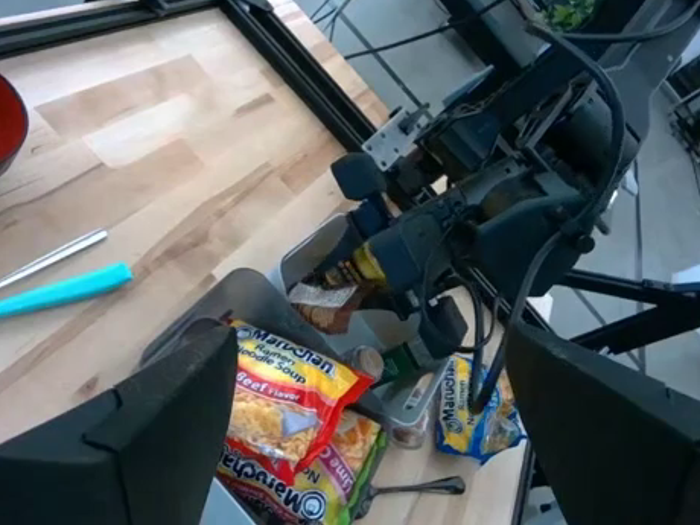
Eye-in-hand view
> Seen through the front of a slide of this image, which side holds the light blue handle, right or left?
Left.
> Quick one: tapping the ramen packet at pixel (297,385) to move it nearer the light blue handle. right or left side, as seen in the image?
Right.
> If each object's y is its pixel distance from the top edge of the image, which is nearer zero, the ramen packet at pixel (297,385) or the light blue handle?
The light blue handle.
